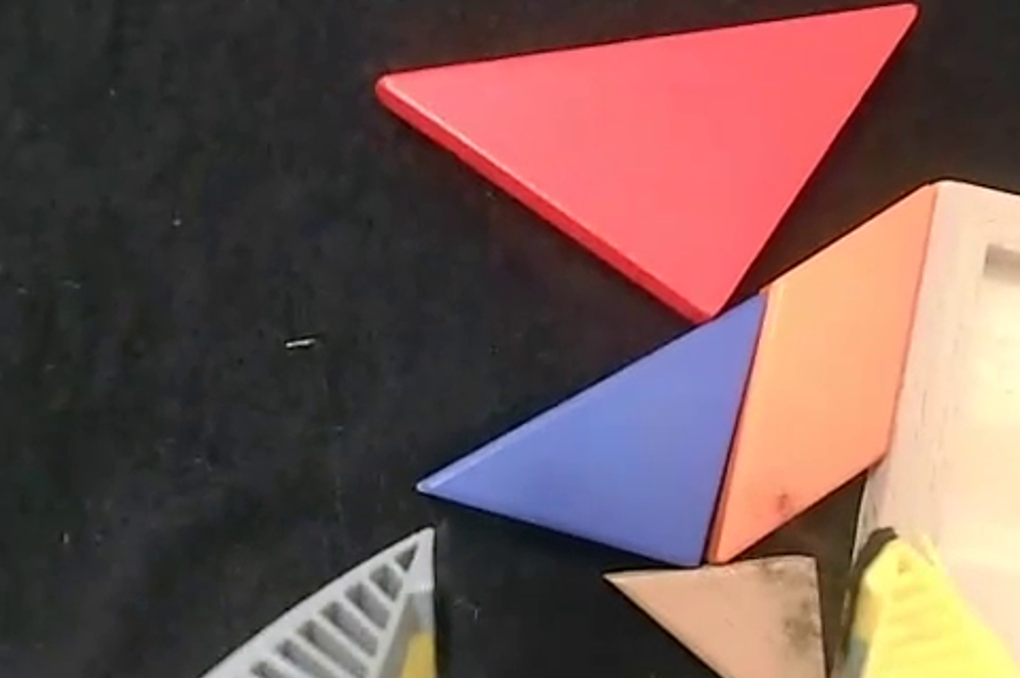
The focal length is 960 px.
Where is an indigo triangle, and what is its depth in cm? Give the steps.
Location: (618, 458)
Opposite edges: (589, 388), (686, 565)
Apparent span = √((686 − 589)² + (565 − 388)²) = 202 px
Real span ≈ 3.3 cm
Distance from the camera = focal length × real span / apparent span = 960 × 3.3 / 202 = 15.7 cm
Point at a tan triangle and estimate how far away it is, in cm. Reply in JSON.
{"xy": [745, 626], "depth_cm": 15.6}
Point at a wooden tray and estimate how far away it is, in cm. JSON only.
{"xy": [957, 363], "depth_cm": 16.3}
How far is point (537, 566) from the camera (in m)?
0.161
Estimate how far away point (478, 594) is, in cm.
16.0
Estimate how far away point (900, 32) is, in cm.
16.6
